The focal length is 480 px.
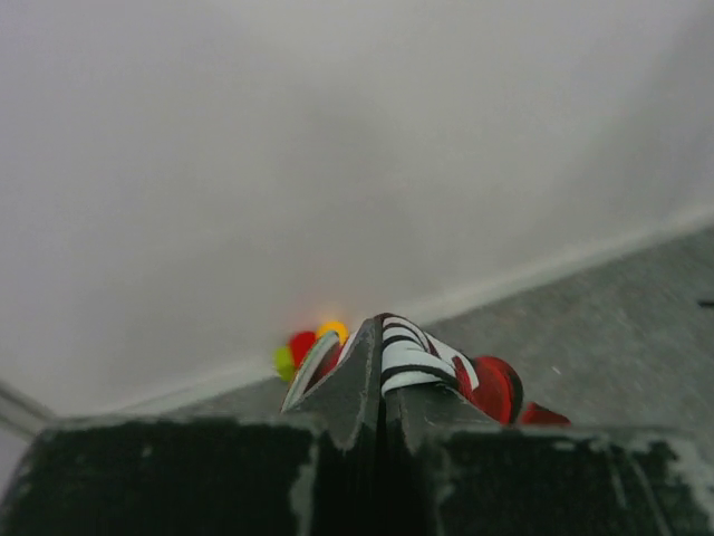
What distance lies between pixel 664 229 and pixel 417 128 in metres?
0.465

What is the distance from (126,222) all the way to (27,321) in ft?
0.533

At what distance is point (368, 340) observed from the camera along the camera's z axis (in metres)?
0.122

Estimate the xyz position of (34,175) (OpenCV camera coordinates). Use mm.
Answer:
(-255, -73, 398)

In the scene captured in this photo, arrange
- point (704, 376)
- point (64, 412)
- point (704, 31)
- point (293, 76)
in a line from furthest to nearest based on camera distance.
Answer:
point (64, 412), point (704, 376), point (704, 31), point (293, 76)

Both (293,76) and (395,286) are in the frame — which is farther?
(395,286)

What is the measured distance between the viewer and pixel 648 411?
1.743 ft

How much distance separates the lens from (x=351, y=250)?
0.558 meters

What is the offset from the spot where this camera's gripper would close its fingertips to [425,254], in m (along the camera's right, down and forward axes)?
(0.077, -0.036, 0.448)

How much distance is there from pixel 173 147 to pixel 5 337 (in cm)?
28.3

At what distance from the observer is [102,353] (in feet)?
1.856

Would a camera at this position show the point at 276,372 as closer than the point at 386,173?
No

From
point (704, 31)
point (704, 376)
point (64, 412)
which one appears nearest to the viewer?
point (704, 31)

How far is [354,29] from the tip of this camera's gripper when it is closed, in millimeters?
309

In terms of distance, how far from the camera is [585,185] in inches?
23.06

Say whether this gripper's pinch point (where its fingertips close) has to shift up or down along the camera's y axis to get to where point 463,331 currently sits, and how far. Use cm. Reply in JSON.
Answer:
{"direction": "down", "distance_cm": 6.6}

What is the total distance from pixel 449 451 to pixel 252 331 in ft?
1.963

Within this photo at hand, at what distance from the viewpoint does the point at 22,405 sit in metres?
0.577

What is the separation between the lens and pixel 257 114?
1.346 ft

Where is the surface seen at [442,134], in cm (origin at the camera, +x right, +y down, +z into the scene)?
(8.5, -13.2, 47.4)

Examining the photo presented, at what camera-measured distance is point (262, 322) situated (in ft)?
1.984

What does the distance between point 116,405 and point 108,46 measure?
46.7cm

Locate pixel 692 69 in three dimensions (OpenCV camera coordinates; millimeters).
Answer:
(366, -216, 497)

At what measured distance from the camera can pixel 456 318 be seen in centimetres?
65.2

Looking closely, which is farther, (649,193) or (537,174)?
(649,193)

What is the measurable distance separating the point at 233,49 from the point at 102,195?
172 millimetres

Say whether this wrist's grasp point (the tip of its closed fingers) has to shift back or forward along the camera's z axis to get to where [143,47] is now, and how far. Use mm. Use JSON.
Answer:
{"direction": "forward", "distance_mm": 203}
